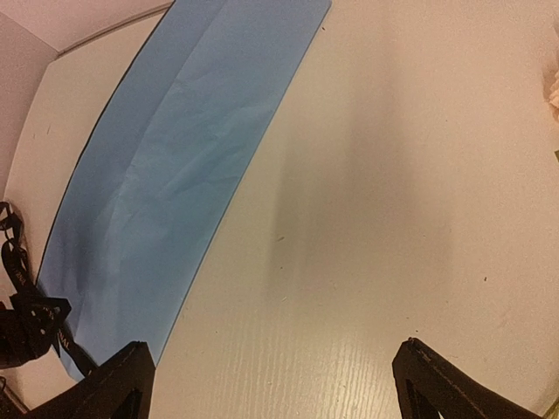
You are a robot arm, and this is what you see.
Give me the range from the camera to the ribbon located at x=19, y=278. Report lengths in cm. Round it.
37 centimetres

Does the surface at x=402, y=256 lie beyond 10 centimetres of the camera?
Yes

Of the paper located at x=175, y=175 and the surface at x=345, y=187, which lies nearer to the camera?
The surface at x=345, y=187

